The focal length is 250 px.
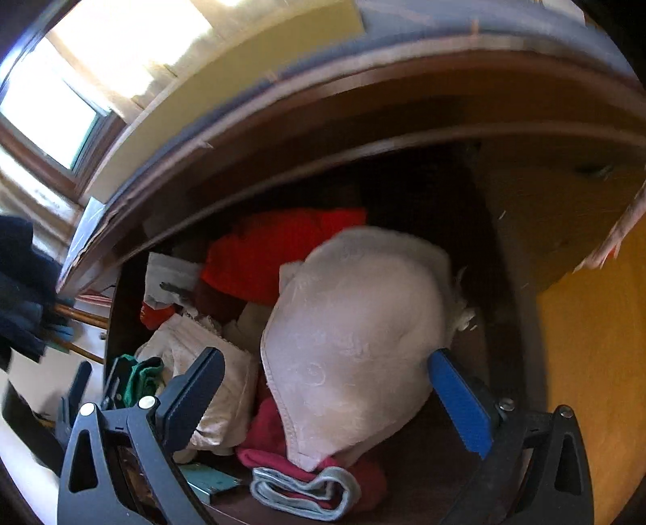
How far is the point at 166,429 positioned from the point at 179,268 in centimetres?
19.0

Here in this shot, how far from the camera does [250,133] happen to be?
0.089 metres

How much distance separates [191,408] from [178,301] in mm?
176

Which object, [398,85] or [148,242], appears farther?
[148,242]

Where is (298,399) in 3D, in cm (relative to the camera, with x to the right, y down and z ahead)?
(-1.5, 6.3, 11.9)

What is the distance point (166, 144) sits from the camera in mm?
117

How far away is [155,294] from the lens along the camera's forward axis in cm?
20.9

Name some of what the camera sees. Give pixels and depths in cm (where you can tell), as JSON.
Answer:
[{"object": "crimson cloth", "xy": [267, 424], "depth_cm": 15.7}, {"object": "pale pink padded undergarment", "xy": [355, 339]}]

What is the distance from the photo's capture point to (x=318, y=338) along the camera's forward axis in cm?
12.3

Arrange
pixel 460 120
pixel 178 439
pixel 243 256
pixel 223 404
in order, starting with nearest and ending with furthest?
pixel 178 439 < pixel 460 120 < pixel 223 404 < pixel 243 256

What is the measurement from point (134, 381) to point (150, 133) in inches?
8.10

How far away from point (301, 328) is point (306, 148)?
3.58 inches

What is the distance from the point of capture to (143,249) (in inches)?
7.35

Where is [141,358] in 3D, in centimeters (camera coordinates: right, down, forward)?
(-21.3, 9.2, 21.7)

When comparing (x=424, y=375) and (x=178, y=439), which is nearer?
(x=178, y=439)

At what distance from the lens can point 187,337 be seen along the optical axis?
0.185m

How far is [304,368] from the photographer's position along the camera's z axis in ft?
0.396

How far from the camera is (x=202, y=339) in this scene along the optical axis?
7.06 inches
